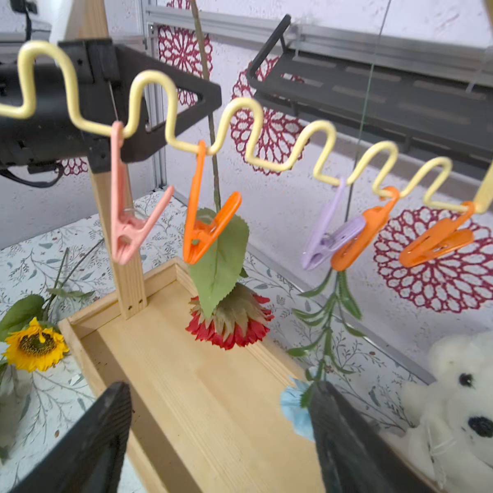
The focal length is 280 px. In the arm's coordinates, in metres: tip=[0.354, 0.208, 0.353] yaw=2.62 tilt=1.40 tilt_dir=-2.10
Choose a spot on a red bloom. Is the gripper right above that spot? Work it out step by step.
Red bloom: pixel (230, 323)
Where the gripper would land: below the picture
Error right in the picture ~ 0.021 m
Error up in the picture ~ 0.172 m
Picture right, in the arm's axes = (cos(yaw), sin(yaw)) = (cos(2.62), sin(2.62)) = (-0.867, 0.498)
Picture up, in the arm's axes = (-sin(yaw), cos(yaw)) = (-0.498, -0.867)
Move = error right * picture right + error up * picture up = 0.021 * (-0.867, 0.498) + 0.172 * (-0.498, -0.867) = (-0.104, -0.139) m
Target = tip + move = (0.354, 0.208) + (-0.104, -0.139) = (0.250, 0.069) m
Distance to move = sqrt((-0.104)**2 + (-0.139)**2) = 0.174 m
Lined up (within 0.02 m)? 0.174 >= 0.02, so no
